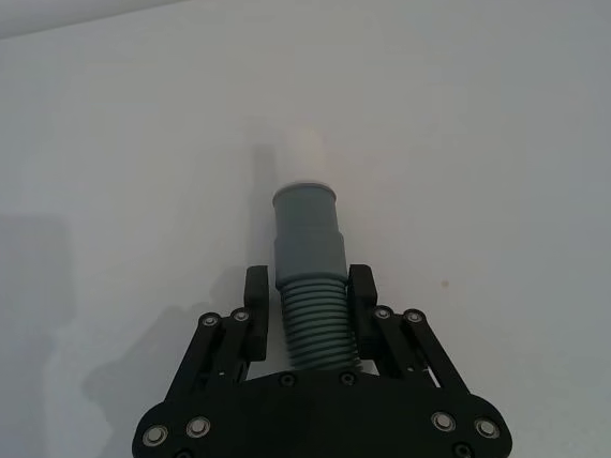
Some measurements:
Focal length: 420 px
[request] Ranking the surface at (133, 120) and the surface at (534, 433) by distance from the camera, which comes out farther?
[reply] the surface at (133, 120)
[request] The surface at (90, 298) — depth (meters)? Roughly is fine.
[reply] 0.16 meters
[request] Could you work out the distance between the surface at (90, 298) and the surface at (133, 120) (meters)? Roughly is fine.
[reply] 0.08 meters
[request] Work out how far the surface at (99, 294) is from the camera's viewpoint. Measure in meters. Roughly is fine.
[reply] 0.16 meters
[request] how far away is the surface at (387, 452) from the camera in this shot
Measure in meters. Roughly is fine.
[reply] 0.09 meters
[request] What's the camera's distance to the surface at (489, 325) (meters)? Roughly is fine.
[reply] 0.16 meters
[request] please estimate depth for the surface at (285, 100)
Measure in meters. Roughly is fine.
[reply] 0.20 meters
